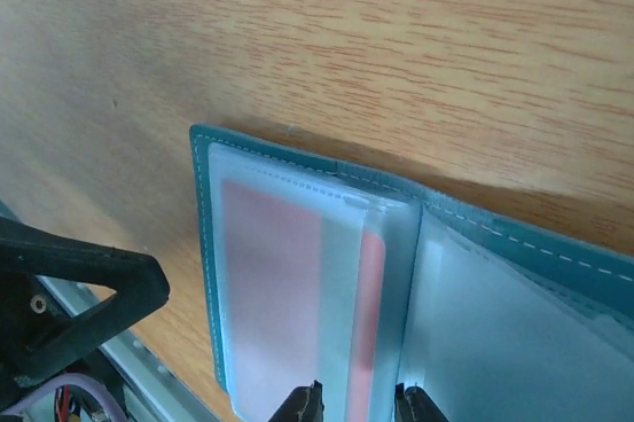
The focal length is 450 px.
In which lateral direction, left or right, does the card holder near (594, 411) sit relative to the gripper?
Right.

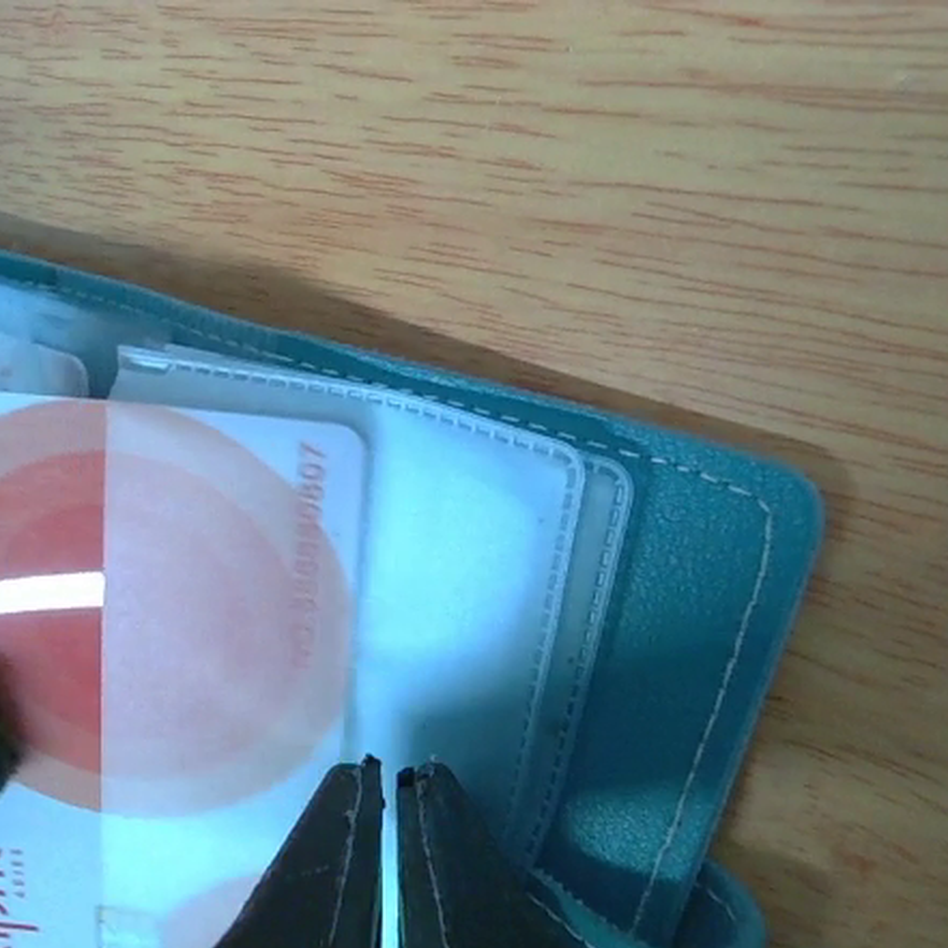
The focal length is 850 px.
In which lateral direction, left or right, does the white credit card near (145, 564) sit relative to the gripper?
Left.

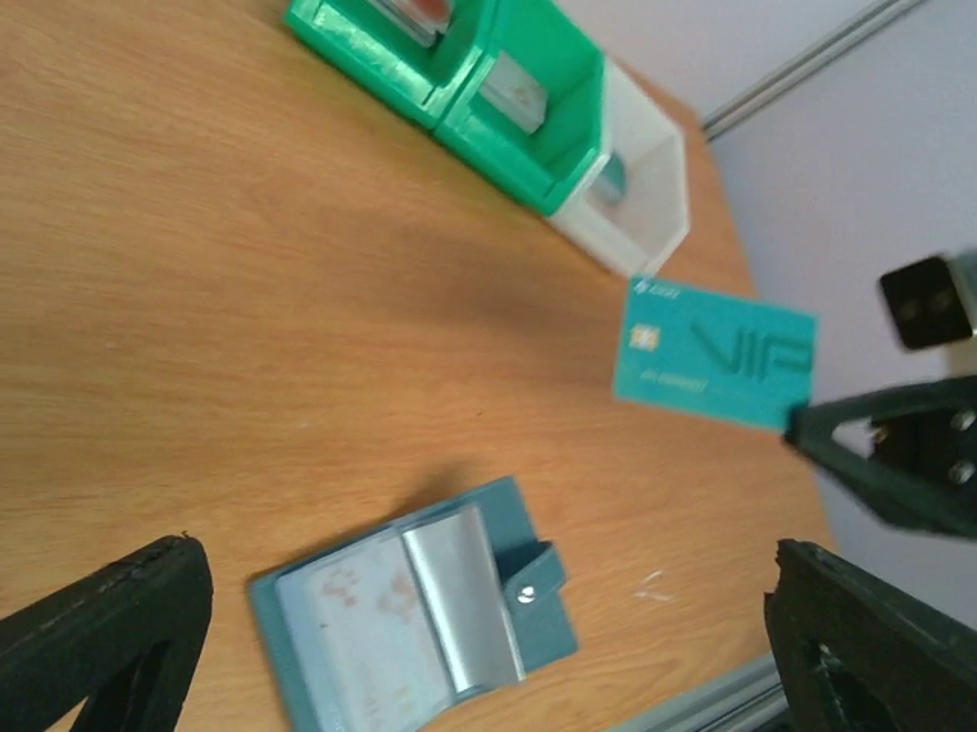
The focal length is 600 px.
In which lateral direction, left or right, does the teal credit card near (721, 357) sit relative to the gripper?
Right.

